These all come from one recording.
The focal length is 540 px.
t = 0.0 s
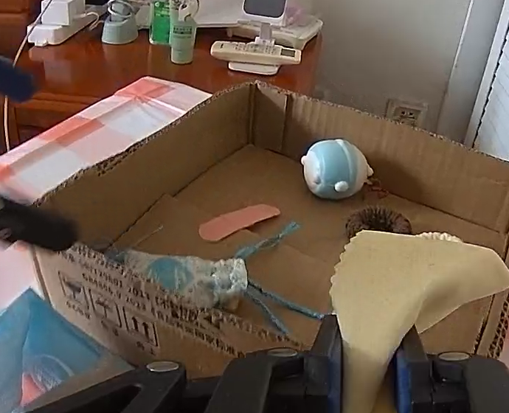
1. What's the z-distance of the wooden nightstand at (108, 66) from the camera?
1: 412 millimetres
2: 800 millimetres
2
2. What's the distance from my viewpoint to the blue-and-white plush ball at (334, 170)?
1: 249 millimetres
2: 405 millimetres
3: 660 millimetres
2
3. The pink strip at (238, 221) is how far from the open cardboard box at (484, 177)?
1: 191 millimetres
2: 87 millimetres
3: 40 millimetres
1
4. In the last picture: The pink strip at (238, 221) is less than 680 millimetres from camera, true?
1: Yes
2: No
1
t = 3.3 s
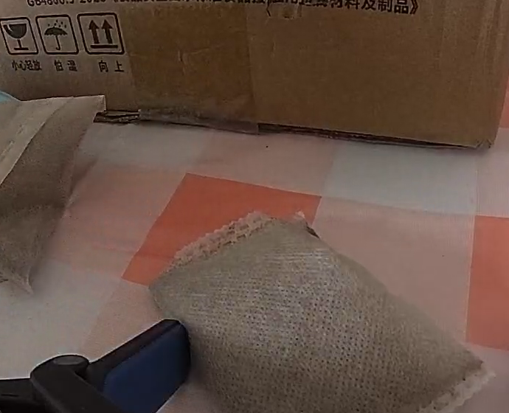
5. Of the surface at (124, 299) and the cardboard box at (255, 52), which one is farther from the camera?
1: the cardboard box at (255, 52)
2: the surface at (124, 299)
1
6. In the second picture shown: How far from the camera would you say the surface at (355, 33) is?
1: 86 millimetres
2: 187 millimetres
2
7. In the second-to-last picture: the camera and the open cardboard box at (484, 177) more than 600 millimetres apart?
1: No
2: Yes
1
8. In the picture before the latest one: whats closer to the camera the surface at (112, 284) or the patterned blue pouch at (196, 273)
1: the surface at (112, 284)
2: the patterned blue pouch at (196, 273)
1
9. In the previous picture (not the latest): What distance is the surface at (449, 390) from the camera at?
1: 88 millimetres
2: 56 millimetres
1
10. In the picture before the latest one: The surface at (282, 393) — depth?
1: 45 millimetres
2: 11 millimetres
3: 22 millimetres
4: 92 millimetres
4
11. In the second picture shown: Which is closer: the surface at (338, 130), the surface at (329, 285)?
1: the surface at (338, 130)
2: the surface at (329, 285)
2
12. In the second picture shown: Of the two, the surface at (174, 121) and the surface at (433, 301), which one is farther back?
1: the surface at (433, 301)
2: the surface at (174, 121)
2
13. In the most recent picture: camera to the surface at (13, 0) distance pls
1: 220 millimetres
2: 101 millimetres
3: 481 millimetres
1
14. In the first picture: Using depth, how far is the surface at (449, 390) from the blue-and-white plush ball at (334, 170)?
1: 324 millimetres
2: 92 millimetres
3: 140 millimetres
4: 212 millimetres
1
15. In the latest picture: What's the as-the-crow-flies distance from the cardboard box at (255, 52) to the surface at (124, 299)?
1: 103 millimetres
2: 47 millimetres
1
